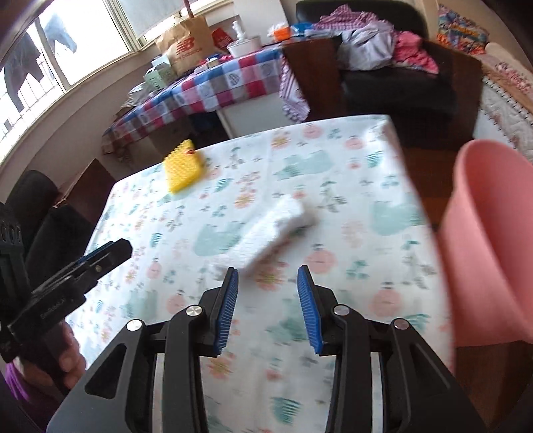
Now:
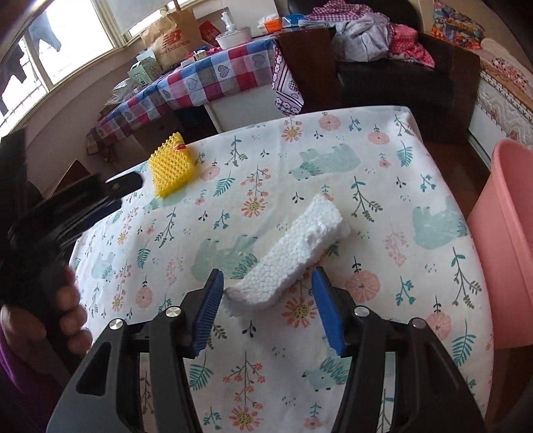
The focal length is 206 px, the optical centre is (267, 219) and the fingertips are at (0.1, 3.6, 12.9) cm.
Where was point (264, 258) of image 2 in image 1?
[244, 238]
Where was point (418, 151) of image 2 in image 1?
[387, 154]
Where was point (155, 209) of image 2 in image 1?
[167, 202]
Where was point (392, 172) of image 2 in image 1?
[360, 172]
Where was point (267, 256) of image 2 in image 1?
[247, 237]
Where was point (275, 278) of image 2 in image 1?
[249, 252]
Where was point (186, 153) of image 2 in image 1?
[194, 157]
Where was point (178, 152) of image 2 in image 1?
[188, 156]
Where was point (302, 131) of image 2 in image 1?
[289, 140]
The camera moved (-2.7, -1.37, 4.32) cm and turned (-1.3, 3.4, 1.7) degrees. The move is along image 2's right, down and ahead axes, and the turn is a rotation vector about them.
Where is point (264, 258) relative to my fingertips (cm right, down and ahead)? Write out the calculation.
Match in image 1: (244, 238)
Lens distortion: small
With the camera's turn undone = (244, 238) rotated by (1.3, -3.4, -1.7) degrees = (232, 234)
Disparity in x = 232 − 264 = -32 px
Pixels from centre = 232 − 267 = -35 px
Depth = (focal length × move right − pixels from centre × move ahead) ÷ disparity = (206 × (-2.7) − (-35) × 4.32) ÷ (-32) = (-556.2 − (-151.2)) ÷ (-32) = -405 ÷ (-32) = 12.7 cm
Right of the camera = (x − centre x) × depth ÷ focal length = (264 − 267) × 12.7 ÷ 206 = -0.2 cm
Down from the camera = (y − centre y) × depth ÷ focal length = (258 − 219) × 12.7 ÷ 206 = 2.4 cm
From the fingertips = (right, down, depth) − fingertips = (-0.2, 2.4, 12.7) − (0.1, 3.6, 12.9) = (-0.3, -1.2, -0.2) cm
Between the fingers? maybe
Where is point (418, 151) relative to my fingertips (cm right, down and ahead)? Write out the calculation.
Match in image 1: (387, 154)
Lens distortion: too large to triangulate
Estimated depth ≈ 14.6 cm
Right of the camera ≈ 14.1 cm
Down from the camera ≈ -6.4 cm
From the fingertips = (right, down, depth) − fingertips = (14.1, -6.4, 14.6) − (0.1, 3.6, 12.9) = (14.0, -10.0, 1.7) cm
Between the fingers? no
